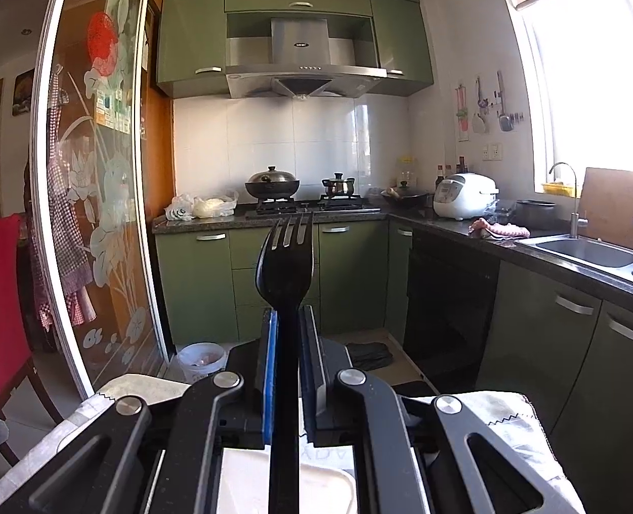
Depth estimate for the point at column 335, row 276, please. I need it in feet.
Roughly 5.7 ft.
How far is the point at column 172, row 260 from me, looking through this camera? I need it in feet.
5.0 ft or so.
Does the camera see the point at column 504, row 151 from a shorter distance than the point at column 103, row 403? Return a boolean.
false
